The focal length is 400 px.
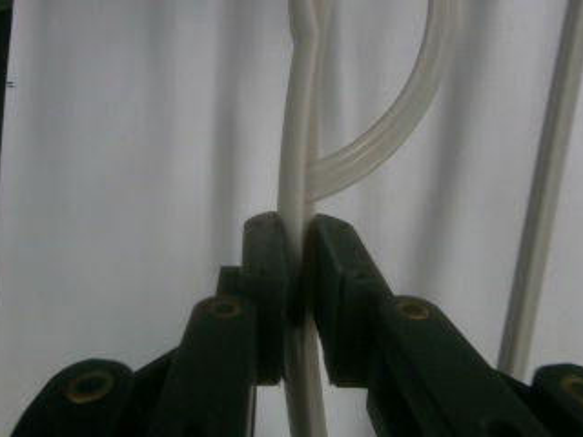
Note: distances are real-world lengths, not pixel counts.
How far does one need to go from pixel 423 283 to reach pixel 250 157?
0.317 feet

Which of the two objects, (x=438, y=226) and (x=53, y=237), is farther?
(x=438, y=226)

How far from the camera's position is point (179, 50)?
18.0 cm

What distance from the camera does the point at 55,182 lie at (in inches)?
6.56

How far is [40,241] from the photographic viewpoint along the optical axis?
164 mm

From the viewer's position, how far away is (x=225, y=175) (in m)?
0.177

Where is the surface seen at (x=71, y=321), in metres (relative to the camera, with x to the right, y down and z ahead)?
(-0.094, 0.044, 0.162)

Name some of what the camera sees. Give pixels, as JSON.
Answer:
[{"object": "hanger", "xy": [303, 137]}]

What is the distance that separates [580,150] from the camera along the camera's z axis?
201 mm

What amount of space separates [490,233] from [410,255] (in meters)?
0.040

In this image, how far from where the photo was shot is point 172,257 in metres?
0.170

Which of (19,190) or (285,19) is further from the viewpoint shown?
(285,19)

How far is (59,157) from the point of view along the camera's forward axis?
168mm

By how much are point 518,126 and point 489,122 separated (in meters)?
0.014

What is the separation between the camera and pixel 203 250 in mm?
173

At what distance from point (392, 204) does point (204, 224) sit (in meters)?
0.086

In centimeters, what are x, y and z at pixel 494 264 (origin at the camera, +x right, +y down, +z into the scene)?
(9.3, 2.1, 19.0)
